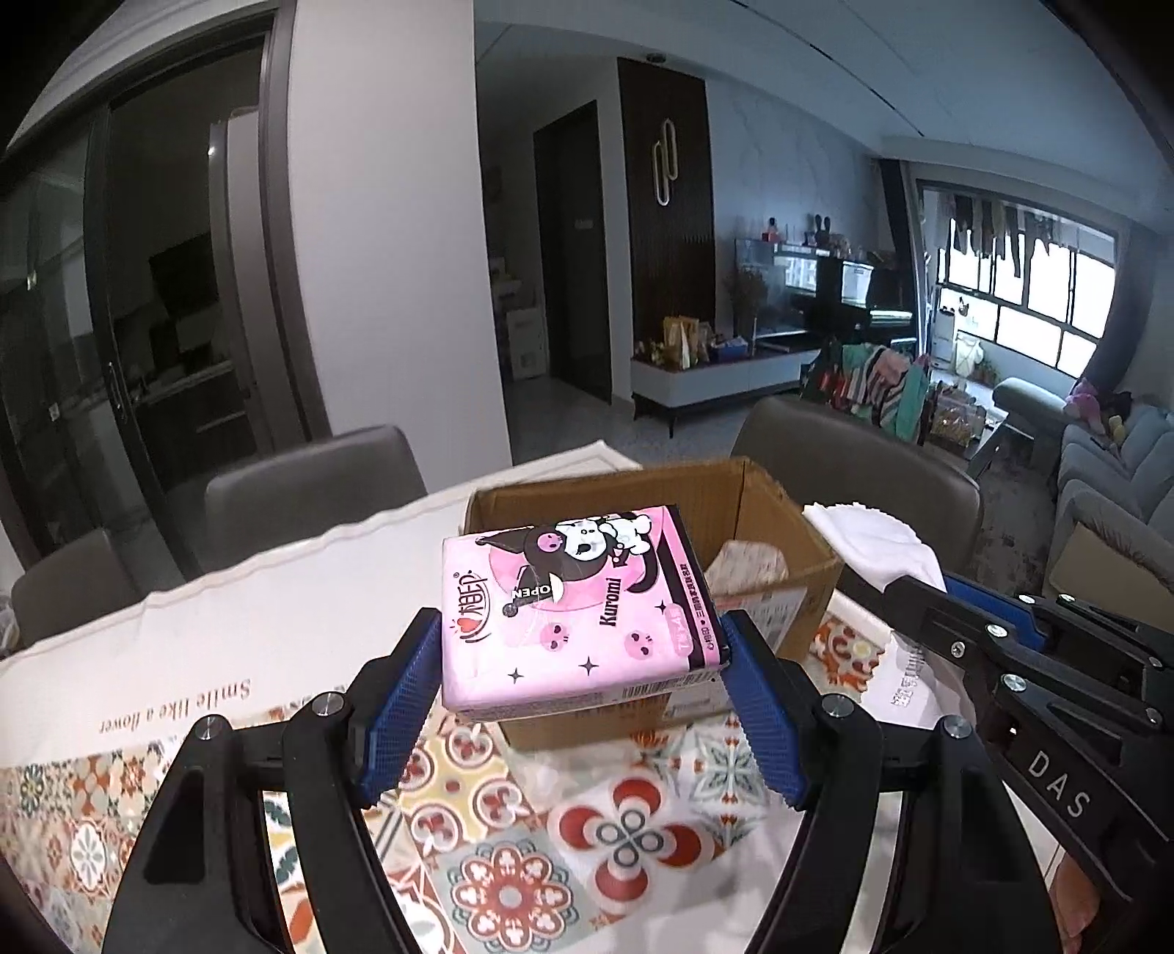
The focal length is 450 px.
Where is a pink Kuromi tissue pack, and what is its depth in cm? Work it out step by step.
Position in the image: (573, 595)
Opposite edges: (441, 635), (708, 594)
Size in pixels = sqrt((708 - 441)^2 + (635 - 594)^2) = 270 px
Real size: about 7.0 cm
Depth = focal length * real size / size in pixels = 450 * 7.0 / 270 = 11.7 cm
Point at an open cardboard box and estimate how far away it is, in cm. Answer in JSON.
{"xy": [771, 514], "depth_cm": 33.4}
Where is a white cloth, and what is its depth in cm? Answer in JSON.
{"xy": [221, 632], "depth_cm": 40.3}
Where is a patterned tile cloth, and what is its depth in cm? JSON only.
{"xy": [624, 823], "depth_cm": 25.2}
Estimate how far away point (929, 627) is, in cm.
10.4
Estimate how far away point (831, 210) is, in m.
2.821
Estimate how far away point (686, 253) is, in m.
2.430
